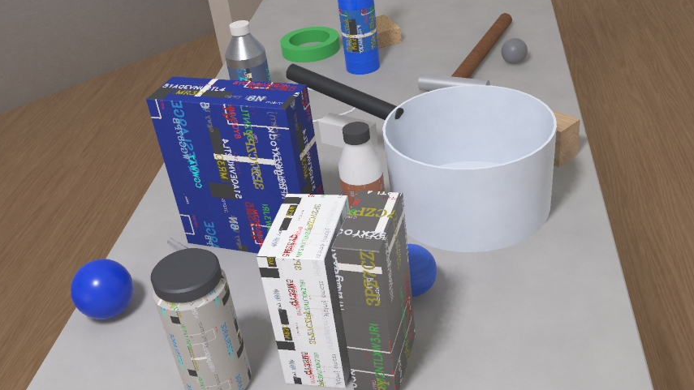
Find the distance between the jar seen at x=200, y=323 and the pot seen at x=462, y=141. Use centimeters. 48.3
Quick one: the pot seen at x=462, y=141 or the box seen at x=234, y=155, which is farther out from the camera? pot
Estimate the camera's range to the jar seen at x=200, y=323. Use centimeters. 65.9
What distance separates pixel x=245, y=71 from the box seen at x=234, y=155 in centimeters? 35.5
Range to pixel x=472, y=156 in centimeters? 101.6
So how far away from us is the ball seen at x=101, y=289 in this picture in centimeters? 80.4
